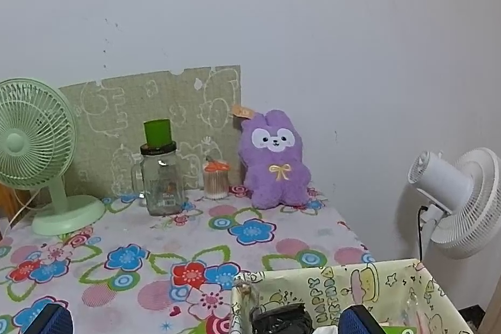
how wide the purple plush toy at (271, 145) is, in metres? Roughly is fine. approx. 0.12 metres
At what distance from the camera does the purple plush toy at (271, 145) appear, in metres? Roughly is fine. approx. 0.66 metres
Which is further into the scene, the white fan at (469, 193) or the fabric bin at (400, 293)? the white fan
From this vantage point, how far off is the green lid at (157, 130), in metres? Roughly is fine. approx. 0.61 metres
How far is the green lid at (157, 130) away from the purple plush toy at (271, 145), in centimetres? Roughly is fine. approx. 23 centimetres
